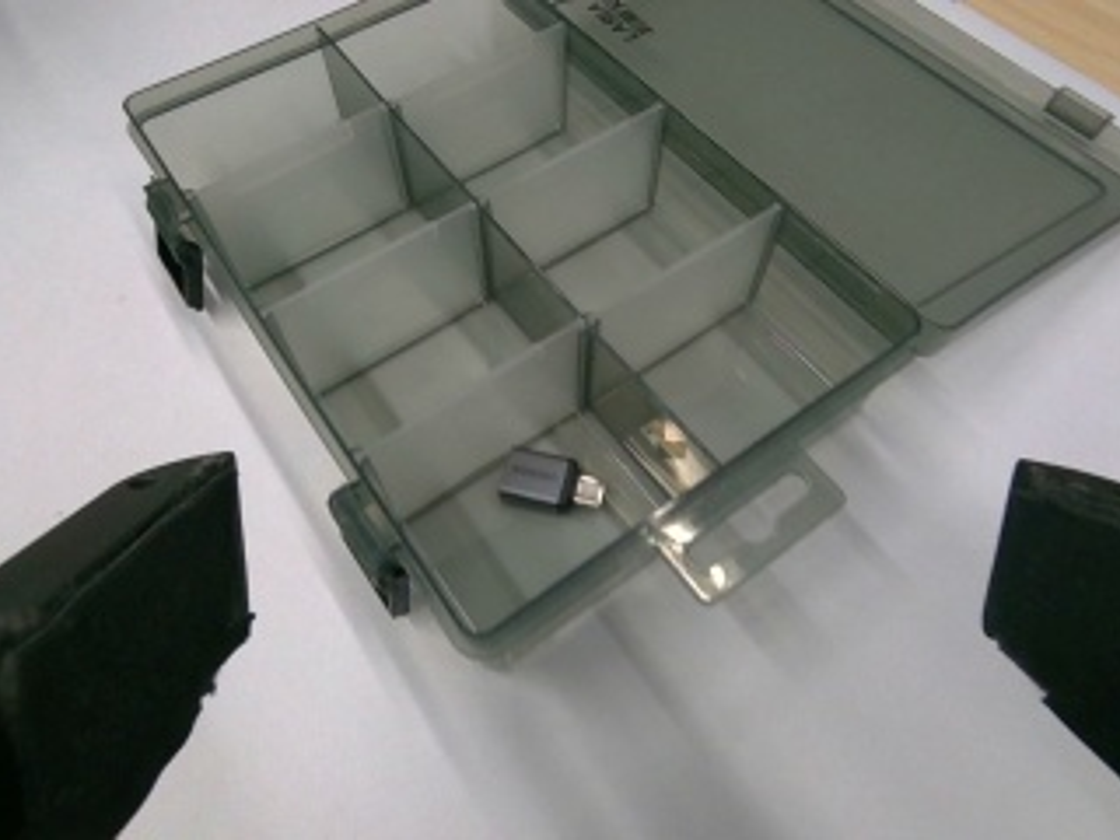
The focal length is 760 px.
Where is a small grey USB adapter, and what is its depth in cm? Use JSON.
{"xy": [547, 481], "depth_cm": 19.7}
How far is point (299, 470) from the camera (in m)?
0.211
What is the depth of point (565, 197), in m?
0.220
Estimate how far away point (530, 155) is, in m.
0.263
